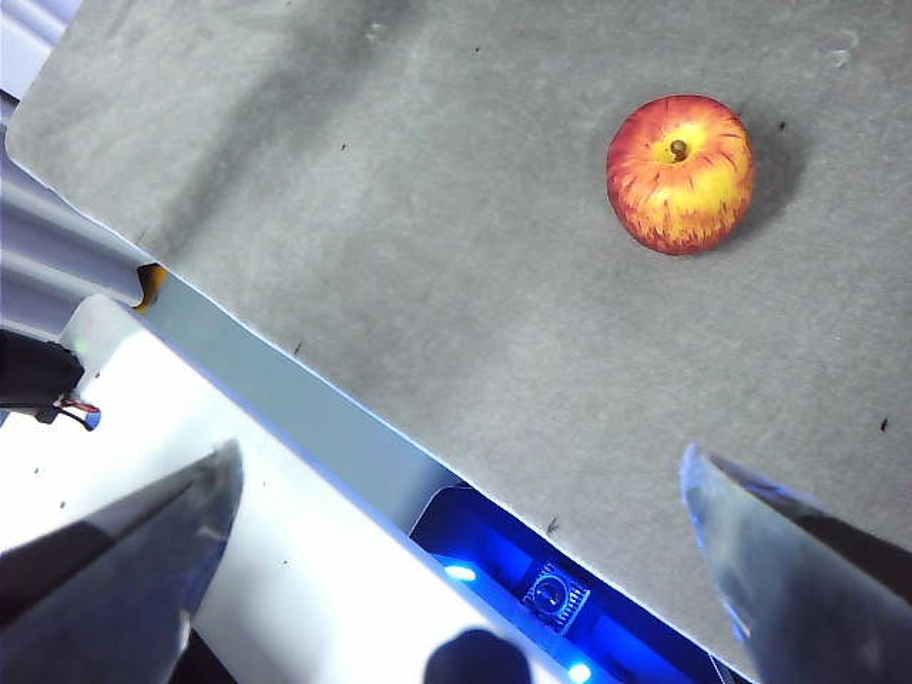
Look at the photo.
Query: Is the apple sitting left or right of the fingertips?
Result: Right
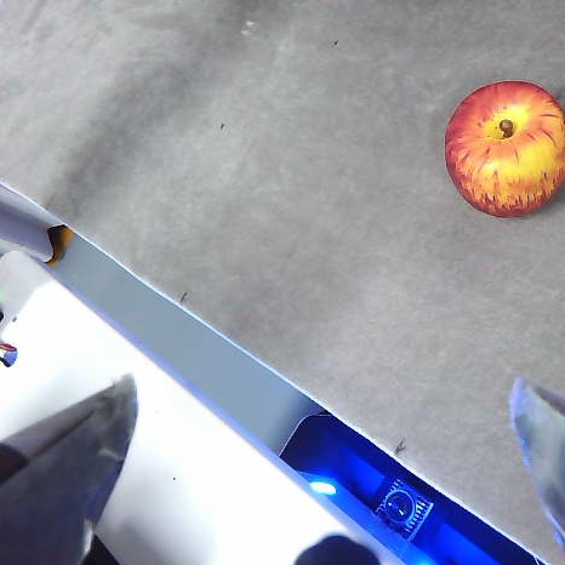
Query: Is the apple sitting left or right of the fingertips?
Result: Right
